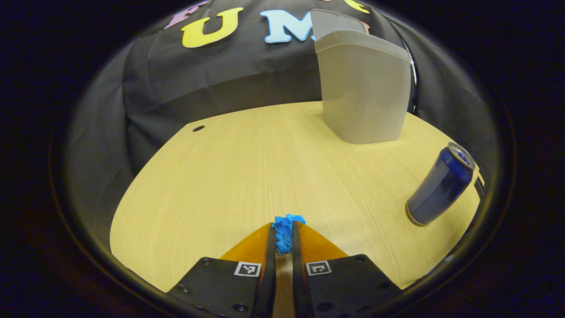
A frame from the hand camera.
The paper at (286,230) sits 12.5 cm from the camera.
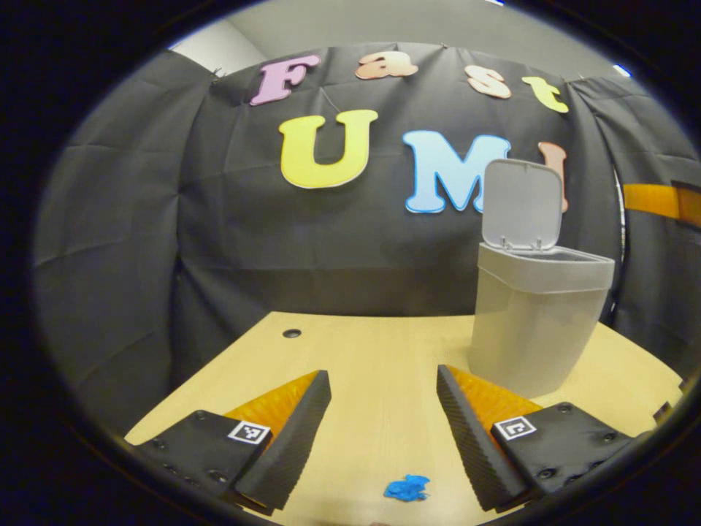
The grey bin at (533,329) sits 25.4 cm from the camera.
